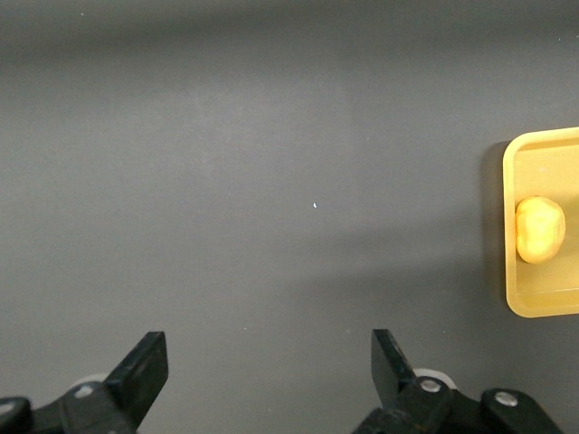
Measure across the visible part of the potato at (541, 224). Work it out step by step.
Real span ≈ 9.1 cm
Endpoints: (541, 196), (541, 263)
Span in the image = 263 - 196 = 67 px
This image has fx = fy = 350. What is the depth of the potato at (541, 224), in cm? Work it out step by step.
Distance = focal length · real span / span in the image = 350 · 9.1 / 67 = 47.5 cm
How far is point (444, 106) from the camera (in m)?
0.491
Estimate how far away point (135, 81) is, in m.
0.494
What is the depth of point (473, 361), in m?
0.549
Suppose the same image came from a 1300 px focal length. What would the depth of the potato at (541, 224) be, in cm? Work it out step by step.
Distance = focal length · real span / span in the image = 1300 · 9.1 / 67 = 176.6 cm
